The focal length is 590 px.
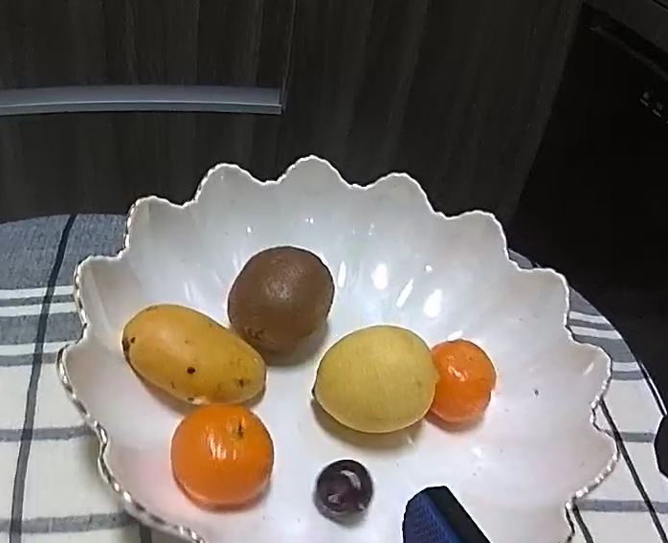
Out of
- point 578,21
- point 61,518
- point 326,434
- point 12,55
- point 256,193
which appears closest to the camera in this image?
point 61,518

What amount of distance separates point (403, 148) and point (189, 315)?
0.646 m

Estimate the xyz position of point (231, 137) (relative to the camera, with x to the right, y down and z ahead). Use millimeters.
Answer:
(-137, -188, 799)

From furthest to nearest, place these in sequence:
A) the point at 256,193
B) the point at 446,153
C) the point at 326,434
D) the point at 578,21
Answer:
the point at 446,153
the point at 578,21
the point at 256,193
the point at 326,434

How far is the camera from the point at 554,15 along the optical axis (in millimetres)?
772

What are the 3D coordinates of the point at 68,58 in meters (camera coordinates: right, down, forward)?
(-0.325, -0.284, 0.669)

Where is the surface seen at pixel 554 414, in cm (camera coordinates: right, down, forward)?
(12.9, 7.5, 31.2)

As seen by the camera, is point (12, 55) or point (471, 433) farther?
point (12, 55)

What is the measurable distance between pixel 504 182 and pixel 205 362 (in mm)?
777

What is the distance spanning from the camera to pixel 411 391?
0.933 feet

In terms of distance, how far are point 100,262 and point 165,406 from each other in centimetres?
8.2

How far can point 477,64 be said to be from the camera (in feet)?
2.649

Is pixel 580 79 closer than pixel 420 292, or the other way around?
pixel 420 292

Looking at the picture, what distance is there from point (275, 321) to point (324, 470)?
8.6 centimetres

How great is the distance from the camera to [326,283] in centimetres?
33.0

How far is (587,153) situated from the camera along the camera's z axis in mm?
767

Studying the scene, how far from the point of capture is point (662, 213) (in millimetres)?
630

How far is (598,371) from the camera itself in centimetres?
30.2

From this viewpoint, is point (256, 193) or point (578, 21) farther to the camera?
point (578, 21)

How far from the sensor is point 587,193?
77.3 cm

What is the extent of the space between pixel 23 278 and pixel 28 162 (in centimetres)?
47.1

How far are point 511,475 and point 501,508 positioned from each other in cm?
2.3

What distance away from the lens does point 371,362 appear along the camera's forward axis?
0.285 metres
